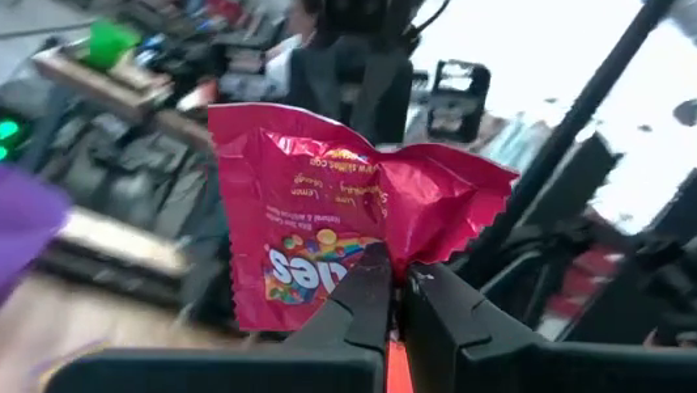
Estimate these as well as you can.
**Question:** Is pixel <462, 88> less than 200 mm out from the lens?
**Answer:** Nope

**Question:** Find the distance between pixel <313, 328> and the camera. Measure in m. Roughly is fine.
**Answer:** ~0.06 m

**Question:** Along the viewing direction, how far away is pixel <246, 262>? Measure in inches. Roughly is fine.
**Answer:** ~5 in

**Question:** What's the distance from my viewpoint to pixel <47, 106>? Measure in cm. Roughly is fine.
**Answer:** ~136 cm

